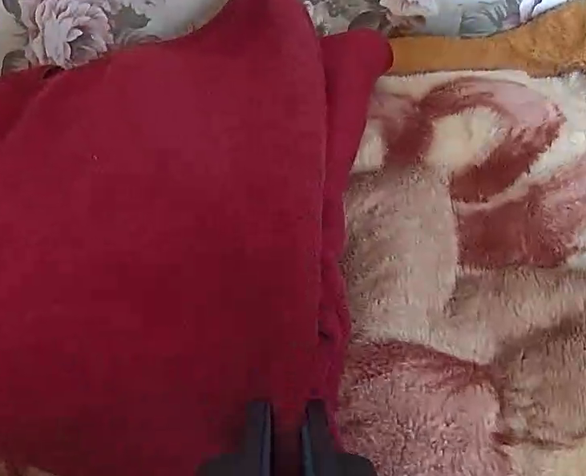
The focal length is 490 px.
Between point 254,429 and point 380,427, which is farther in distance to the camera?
point 380,427

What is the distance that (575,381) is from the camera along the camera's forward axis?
0.422 feet

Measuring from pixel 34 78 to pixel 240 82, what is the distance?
0.596 ft

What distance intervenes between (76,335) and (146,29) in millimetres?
249

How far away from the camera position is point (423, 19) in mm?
281

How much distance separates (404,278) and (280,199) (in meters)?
0.049

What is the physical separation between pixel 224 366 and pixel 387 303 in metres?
0.059

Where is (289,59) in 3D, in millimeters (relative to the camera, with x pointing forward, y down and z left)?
(196, -74, 1)

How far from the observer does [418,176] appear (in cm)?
19.3

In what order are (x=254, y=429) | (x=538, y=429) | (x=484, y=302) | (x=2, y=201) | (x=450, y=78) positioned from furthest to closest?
(x=450, y=78), (x=2, y=201), (x=484, y=302), (x=538, y=429), (x=254, y=429)

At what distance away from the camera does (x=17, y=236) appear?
0.165m

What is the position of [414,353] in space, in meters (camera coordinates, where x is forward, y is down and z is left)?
(0.141, 0.034, -0.036)

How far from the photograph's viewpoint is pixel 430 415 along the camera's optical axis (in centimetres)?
12.7

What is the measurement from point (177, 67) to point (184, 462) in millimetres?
176

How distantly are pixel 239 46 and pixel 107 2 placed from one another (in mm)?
151

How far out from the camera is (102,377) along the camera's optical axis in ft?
0.415

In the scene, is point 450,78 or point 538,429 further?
point 450,78

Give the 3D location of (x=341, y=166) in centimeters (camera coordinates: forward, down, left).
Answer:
(17.5, -2.6, -1.7)

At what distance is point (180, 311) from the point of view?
0.134 meters

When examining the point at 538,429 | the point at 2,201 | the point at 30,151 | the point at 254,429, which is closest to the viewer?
the point at 254,429

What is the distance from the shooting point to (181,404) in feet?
0.395

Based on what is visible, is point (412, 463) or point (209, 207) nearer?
point (412, 463)

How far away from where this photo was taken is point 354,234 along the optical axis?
0.587 ft
